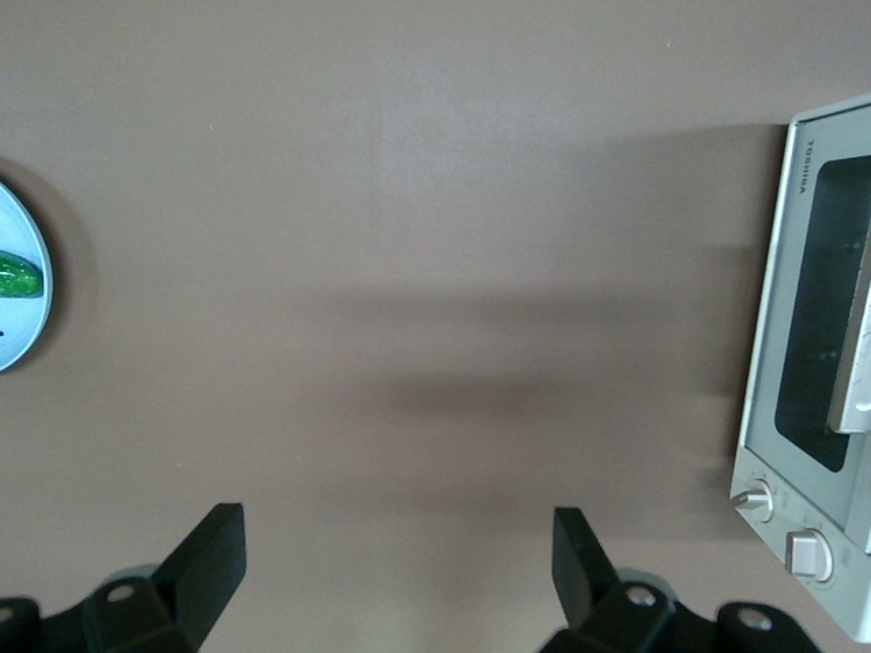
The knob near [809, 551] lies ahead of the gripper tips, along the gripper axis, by 8.4 in.
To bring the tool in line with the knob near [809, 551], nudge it right.
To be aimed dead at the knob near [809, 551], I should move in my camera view down.
